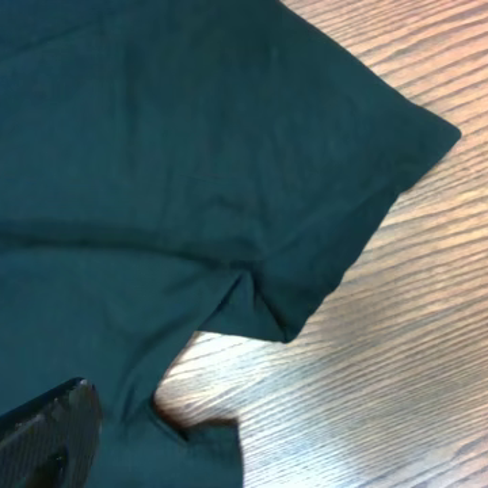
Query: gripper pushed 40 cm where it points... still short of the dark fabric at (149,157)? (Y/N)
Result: N
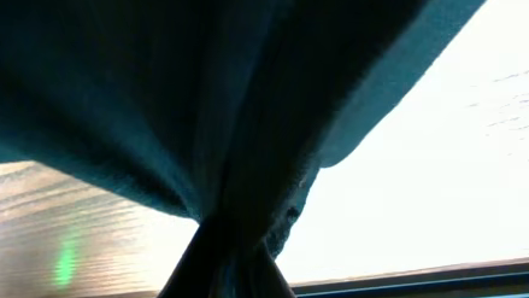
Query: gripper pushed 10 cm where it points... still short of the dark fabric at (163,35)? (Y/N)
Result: N
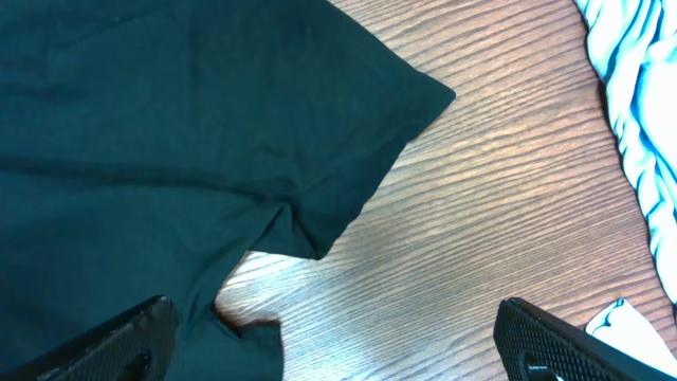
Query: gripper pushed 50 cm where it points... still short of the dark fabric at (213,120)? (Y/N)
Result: N
